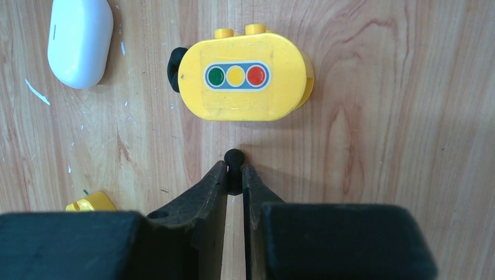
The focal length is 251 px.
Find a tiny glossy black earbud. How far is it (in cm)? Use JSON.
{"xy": [233, 158], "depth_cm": 15.0}
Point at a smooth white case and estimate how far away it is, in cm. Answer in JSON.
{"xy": [79, 38], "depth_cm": 15.4}
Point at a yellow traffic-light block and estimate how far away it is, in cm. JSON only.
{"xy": [245, 76], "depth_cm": 11.2}
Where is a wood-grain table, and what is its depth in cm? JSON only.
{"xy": [380, 146], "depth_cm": 12.8}
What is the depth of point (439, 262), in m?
0.130
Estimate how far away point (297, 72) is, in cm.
10.4
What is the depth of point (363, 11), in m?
0.118
